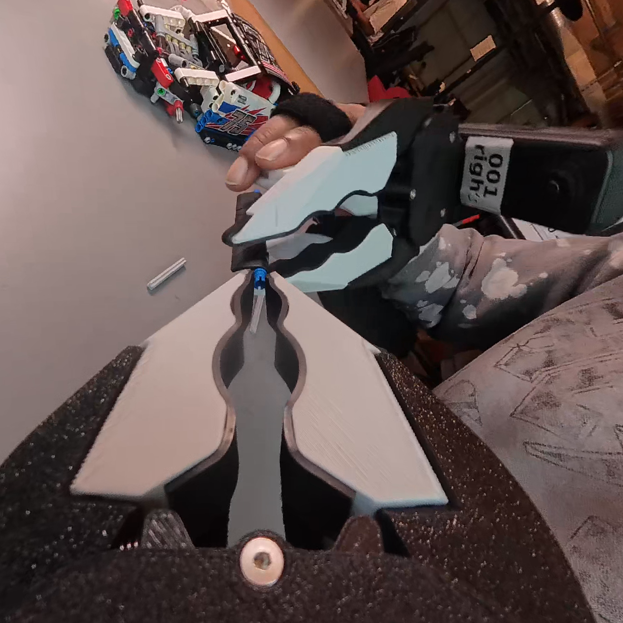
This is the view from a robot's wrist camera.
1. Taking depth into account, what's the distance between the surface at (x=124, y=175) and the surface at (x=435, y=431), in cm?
24.5cm.
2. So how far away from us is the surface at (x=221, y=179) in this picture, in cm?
33.6cm.
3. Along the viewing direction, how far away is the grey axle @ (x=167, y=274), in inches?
8.7in.
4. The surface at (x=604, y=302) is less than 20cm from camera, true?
Nope.
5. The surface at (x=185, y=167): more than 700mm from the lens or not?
Nope.
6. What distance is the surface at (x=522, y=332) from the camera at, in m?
0.354m.
